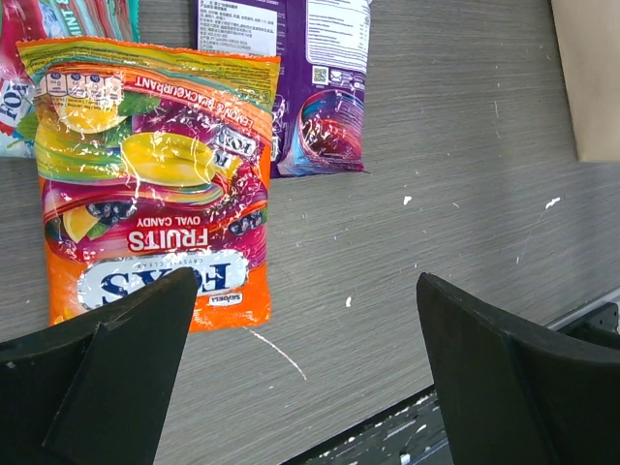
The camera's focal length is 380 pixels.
### To keep the orange-yellow packet at pixel (151, 133) from colliding with the purple packet at pixel (327, 31), which sideways direction in the image should it not be moved, right or left?
Right

### If the purple packet at pixel (327, 31) and the orange-yellow packet at pixel (151, 133) swapped places, which way would the orange-yellow packet at pixel (151, 133) have to move across the image, right or left?
Right

